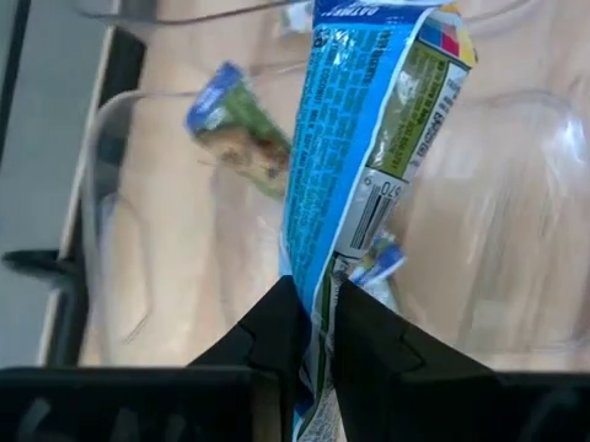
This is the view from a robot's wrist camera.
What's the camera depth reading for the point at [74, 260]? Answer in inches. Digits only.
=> 13.1
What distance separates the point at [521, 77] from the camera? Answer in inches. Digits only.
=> 9.4
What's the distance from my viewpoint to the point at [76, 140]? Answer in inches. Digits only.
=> 13.7
